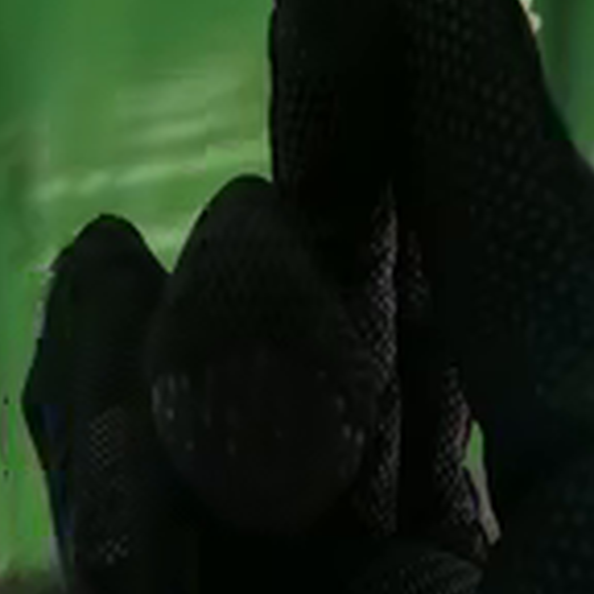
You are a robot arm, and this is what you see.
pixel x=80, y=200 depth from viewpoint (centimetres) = 109.6
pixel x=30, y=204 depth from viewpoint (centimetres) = 106.7
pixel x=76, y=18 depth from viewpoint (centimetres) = 101.8
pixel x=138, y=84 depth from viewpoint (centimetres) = 108.3
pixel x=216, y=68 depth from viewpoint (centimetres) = 111.2
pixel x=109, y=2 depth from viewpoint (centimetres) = 102.8
